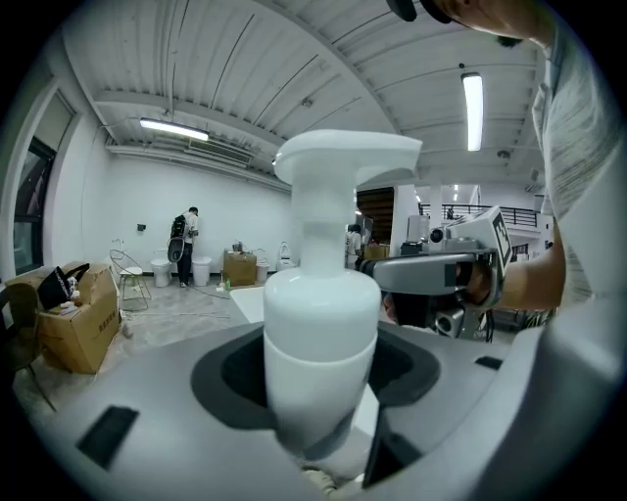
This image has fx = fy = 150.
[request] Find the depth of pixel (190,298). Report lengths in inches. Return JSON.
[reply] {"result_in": 83.7}
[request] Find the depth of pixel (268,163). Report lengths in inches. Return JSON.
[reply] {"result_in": 139.5}
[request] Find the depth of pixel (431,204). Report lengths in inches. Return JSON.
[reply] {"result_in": 102.0}
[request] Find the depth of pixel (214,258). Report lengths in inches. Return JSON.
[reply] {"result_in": 135.7}
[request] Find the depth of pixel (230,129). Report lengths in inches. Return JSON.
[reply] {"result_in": 85.7}
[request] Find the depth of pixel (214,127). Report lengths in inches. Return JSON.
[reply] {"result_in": 80.2}
